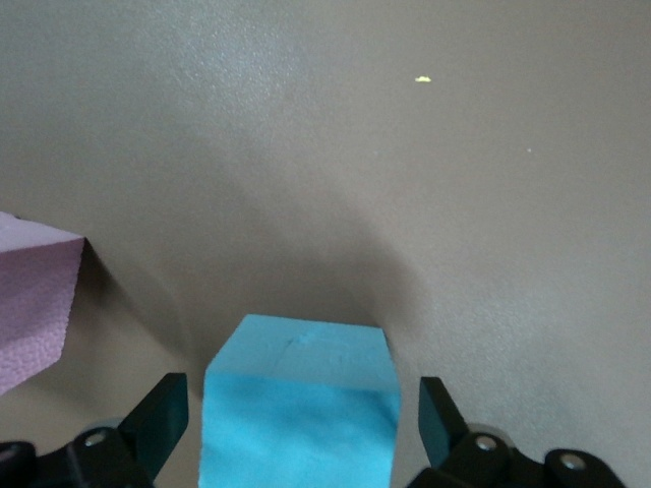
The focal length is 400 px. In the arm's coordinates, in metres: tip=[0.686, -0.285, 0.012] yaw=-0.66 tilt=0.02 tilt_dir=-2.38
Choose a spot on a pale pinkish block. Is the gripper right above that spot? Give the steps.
Pale pinkish block: pixel (32, 295)
Where the gripper would land: (303, 397)
Offset right in the image ≈ -0.102 m
Offset up in the image ≈ 0.047 m
Image right, in the arm's axes = (cos(yaw), sin(yaw)) = (cos(-0.66), sin(-0.66)) = (0.790, -0.613)
Image up, in the arm's axes = (-sin(yaw), cos(yaw)) = (0.613, 0.790)
Move = offset right × image right + offset up × image up = -0.102 × (0.790, -0.613) + 0.047 × (0.613, 0.790) = (-0.052, 0.100) m
New position = tip + move = (0.686, -0.285) + (-0.052, 0.100) = (0.634, -0.185) m
Length of the move = √((-0.052)² + 0.100²) = 0.113 m
Lined up (within 0.02 m)? 0.113 ≥ 0.02, so no
